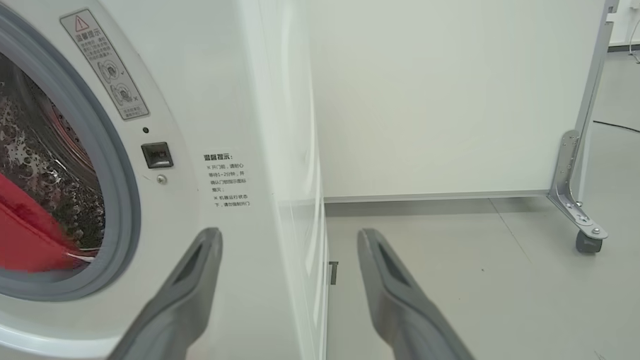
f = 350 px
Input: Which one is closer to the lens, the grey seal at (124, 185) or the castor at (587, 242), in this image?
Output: The grey seal.
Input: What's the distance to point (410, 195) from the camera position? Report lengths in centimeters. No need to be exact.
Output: 97 cm.
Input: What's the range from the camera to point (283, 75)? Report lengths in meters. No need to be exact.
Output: 0.33 m.
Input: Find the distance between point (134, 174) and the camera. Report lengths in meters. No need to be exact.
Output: 0.28 m.
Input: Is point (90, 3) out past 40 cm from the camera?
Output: Nope.
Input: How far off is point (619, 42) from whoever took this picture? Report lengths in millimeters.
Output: 2905 mm.
